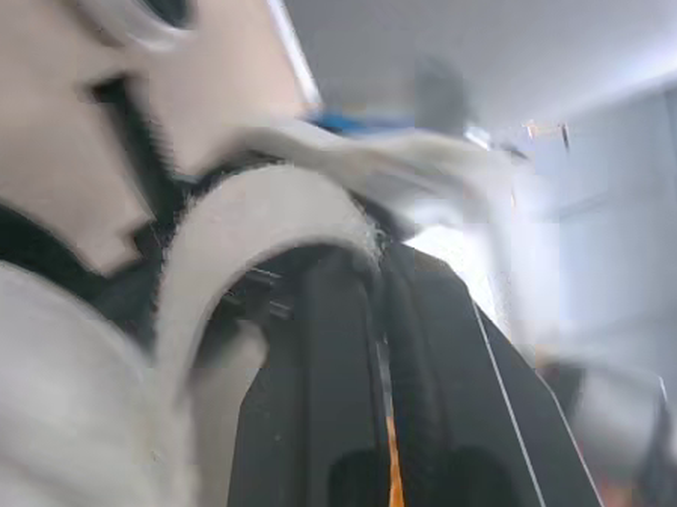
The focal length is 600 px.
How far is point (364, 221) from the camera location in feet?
0.29

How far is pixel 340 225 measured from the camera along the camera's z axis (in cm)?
8.6

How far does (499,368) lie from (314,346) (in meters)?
0.02

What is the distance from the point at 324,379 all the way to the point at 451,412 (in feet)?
0.04

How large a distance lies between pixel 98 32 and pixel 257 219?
0.727ft

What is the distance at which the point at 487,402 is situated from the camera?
61 mm

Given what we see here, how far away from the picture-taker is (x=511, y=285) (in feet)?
0.40

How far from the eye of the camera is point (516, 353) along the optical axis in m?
0.07

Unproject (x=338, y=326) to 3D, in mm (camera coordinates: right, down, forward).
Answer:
(0, 8, 68)

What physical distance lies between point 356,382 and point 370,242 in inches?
1.10

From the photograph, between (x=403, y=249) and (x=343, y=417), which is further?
(x=403, y=249)

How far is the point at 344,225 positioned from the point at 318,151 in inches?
2.13

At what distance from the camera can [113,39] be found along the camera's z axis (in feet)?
0.89

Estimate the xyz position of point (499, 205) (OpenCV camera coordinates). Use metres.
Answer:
(0.032, -0.010, 0.120)

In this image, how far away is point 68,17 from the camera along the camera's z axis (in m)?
0.24

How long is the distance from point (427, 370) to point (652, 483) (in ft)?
1.04

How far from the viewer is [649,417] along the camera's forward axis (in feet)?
1.07

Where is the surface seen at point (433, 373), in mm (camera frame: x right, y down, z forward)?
(10, 13, 64)

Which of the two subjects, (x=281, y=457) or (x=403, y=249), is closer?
(x=281, y=457)

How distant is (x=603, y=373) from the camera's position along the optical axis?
0.34 metres
